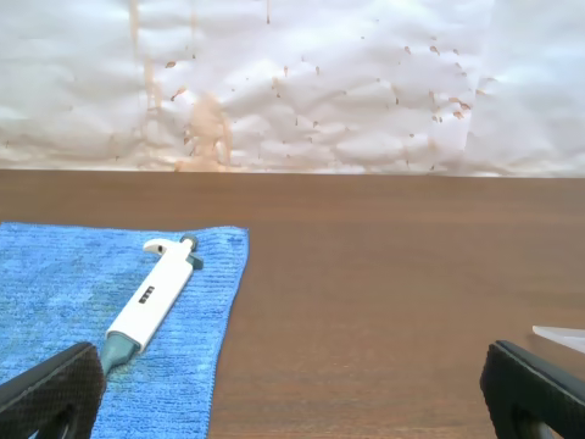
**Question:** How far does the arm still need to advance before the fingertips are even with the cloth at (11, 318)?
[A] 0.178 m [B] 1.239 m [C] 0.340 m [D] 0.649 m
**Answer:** [A] 0.178 m

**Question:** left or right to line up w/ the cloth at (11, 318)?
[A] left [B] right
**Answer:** [A] left

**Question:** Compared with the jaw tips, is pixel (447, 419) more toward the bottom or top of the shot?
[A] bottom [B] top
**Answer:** [A] bottom

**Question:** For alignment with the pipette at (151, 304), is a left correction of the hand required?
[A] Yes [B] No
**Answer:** [A] Yes

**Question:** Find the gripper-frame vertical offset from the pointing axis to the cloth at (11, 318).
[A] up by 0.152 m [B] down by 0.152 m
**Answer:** [B] down by 0.152 m

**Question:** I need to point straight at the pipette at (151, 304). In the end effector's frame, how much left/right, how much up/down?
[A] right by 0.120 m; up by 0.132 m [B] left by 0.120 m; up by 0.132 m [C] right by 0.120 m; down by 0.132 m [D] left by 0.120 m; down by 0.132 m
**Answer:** [D] left by 0.120 m; down by 0.132 m

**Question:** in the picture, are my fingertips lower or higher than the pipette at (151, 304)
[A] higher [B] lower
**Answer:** [B] lower

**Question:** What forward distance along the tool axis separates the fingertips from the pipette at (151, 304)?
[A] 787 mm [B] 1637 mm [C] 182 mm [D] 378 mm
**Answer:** [C] 182 mm

